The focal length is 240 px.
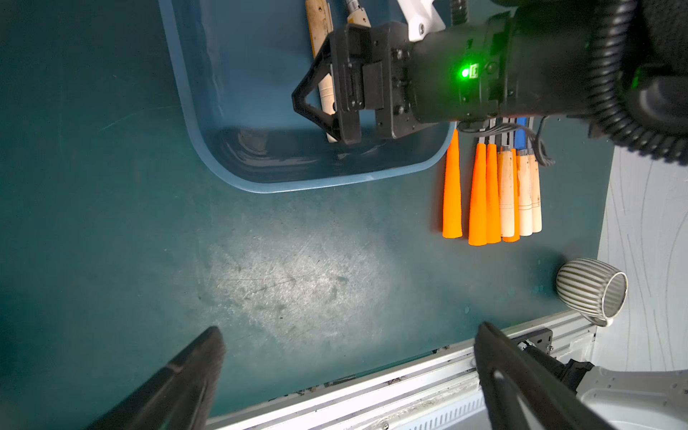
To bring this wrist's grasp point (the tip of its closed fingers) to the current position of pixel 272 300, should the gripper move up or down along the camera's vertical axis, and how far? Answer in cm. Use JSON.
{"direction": "down", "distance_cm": 4.7}

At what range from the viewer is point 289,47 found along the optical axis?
24.6 centimetres

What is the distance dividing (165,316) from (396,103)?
10.99 inches

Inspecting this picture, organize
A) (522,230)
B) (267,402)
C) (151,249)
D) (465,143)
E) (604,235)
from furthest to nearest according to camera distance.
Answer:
1. (604,235)
2. (522,230)
3. (465,143)
4. (267,402)
5. (151,249)

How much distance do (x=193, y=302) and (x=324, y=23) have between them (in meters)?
0.29

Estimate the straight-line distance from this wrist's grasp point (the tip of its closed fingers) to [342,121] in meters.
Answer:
0.13

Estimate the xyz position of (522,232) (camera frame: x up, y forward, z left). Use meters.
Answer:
(-0.035, 0.408, -0.307)

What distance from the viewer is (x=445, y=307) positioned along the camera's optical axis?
39.0 centimetres

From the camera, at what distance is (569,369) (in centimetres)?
39.9

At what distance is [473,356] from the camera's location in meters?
0.09

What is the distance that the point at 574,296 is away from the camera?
0.47 m

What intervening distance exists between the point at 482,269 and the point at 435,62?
370mm

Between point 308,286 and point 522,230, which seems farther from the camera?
point 522,230

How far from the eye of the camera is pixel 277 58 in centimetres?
24.4

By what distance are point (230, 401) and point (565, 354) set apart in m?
0.70

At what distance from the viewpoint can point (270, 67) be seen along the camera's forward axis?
0.24 metres

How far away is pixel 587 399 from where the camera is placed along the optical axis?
355 mm

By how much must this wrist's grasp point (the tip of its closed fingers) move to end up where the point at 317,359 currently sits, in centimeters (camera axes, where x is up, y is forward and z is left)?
(-13.1, 21.7, 3.1)

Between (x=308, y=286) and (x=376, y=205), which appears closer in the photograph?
(x=308, y=286)

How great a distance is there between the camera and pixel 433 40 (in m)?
0.15

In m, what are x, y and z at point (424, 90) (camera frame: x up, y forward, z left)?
(0.072, 0.155, -0.053)

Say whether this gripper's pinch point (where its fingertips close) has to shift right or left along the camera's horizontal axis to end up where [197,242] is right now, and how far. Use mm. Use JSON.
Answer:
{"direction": "left", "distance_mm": 144}

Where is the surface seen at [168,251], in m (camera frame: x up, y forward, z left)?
(-0.037, 0.232, 0.167)

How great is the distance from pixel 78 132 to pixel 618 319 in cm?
99.2

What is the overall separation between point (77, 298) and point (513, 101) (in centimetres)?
35.5

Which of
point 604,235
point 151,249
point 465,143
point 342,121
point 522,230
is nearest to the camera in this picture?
point 342,121

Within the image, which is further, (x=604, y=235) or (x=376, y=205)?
(x=604, y=235)
